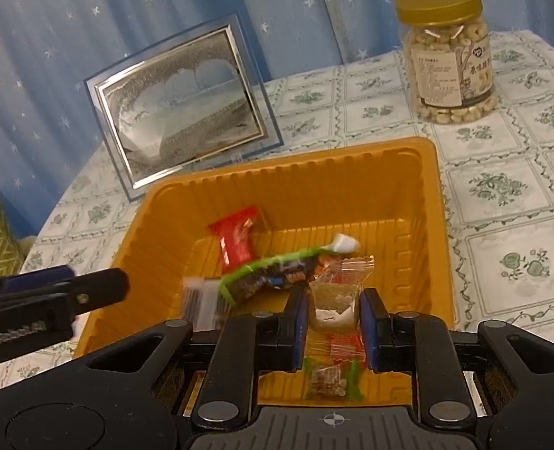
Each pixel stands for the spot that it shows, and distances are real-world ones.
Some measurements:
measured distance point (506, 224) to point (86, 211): 21.5 inches
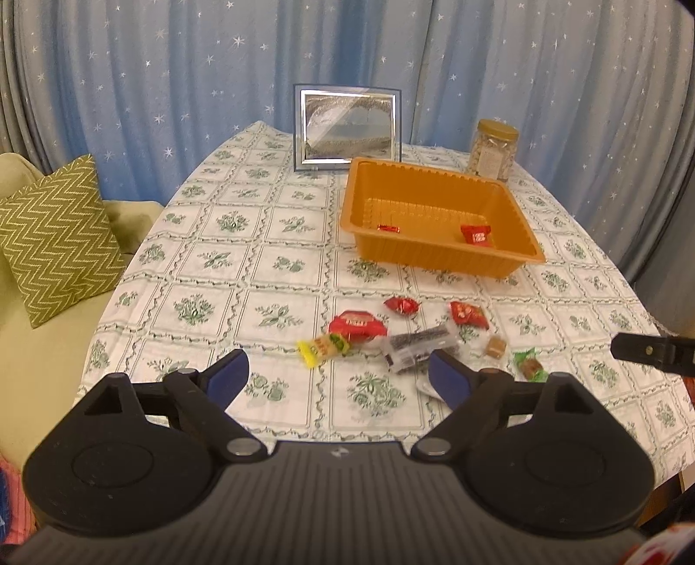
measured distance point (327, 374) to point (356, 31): 32.6 inches
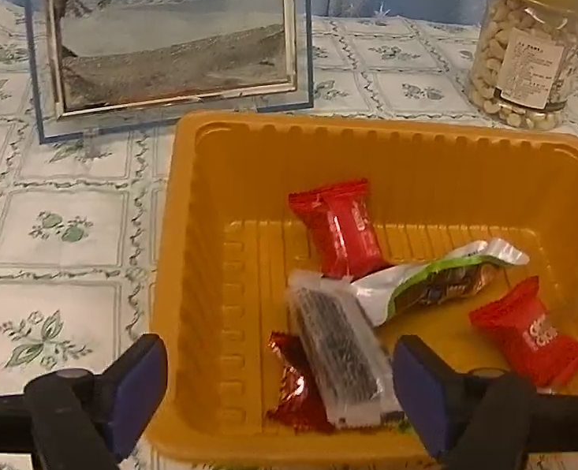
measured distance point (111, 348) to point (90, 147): 7.0 inches
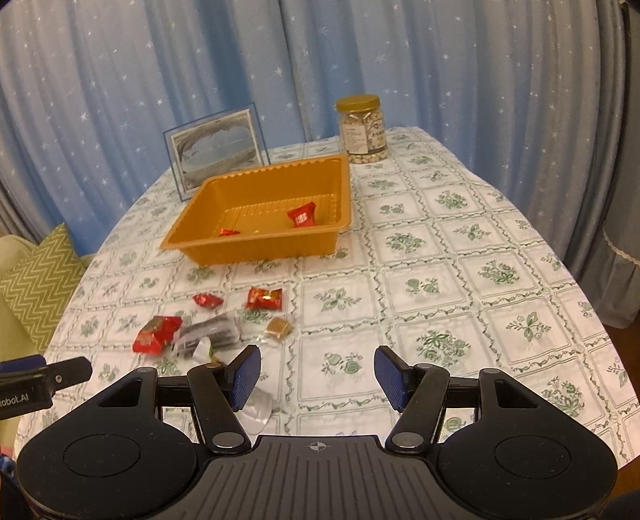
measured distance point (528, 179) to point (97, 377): 56.0 inches
